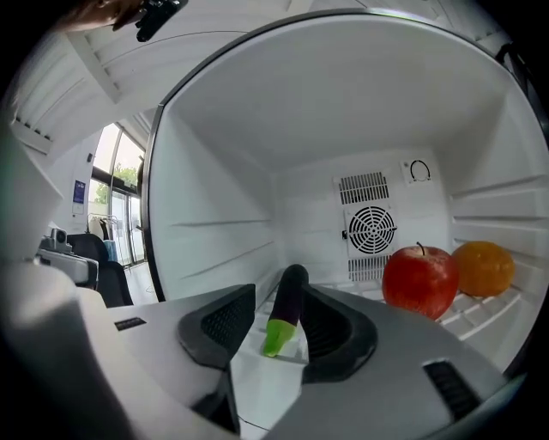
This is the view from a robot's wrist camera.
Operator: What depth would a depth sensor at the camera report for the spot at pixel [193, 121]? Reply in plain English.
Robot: That's 89mm.
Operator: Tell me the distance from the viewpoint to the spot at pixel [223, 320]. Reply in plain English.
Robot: The depth is 63mm.
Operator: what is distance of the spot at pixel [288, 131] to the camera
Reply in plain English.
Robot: Looks like 138mm.
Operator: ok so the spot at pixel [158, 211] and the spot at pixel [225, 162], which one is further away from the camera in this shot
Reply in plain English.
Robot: The spot at pixel [225, 162] is further.
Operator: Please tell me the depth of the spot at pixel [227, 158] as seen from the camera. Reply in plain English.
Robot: 143mm, roughly.
